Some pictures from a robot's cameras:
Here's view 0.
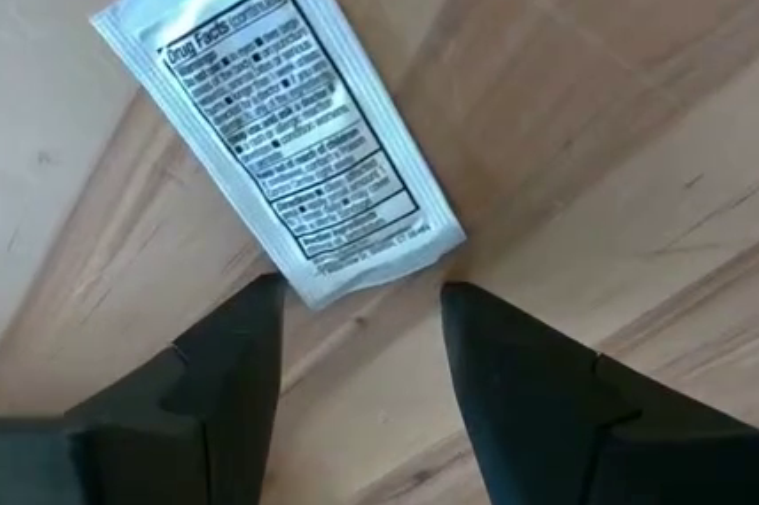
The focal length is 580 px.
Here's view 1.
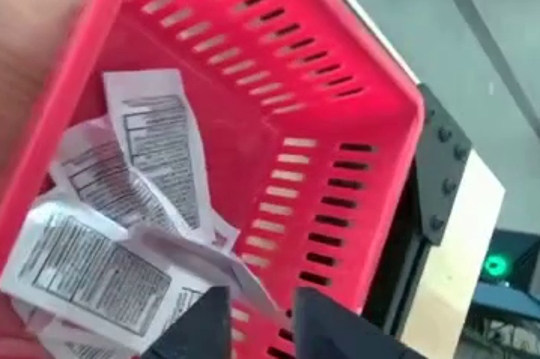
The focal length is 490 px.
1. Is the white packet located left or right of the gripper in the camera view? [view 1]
left
